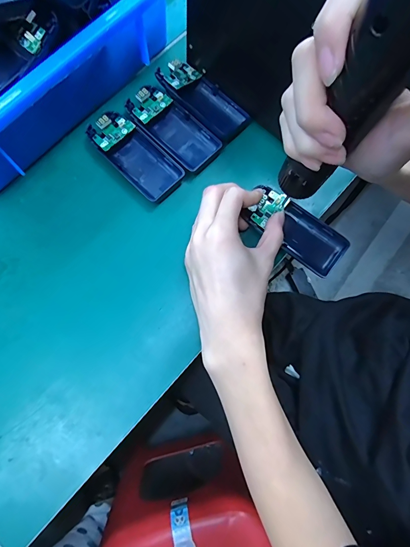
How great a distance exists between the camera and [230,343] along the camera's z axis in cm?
24.6

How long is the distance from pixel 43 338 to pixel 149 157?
19.6cm

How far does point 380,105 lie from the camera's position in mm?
163

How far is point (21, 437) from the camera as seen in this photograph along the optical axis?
26.7cm

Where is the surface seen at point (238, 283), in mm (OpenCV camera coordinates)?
(26, 8, 247)

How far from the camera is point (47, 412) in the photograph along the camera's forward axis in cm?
27.2

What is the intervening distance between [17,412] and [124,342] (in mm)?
104

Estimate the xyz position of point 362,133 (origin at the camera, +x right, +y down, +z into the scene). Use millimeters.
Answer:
(91, -81, 186)

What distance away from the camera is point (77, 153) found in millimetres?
324

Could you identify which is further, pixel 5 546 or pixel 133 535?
pixel 133 535

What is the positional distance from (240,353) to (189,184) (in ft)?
0.57

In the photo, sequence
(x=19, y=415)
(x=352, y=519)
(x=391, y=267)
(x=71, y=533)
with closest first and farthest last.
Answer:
(x=19, y=415) → (x=352, y=519) → (x=71, y=533) → (x=391, y=267)

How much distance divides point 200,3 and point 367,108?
200 millimetres

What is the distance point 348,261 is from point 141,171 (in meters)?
0.96

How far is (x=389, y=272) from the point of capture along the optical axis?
113.6 cm

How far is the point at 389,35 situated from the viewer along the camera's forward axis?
0.420 ft

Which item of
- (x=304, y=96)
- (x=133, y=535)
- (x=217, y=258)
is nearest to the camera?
(x=304, y=96)

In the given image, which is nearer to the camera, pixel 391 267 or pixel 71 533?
pixel 71 533

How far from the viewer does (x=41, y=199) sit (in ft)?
1.02

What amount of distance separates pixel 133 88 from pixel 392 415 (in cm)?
43.8

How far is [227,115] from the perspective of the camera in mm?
336

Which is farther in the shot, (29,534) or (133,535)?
(133,535)

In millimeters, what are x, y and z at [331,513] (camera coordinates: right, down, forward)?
(109, 208, 279)
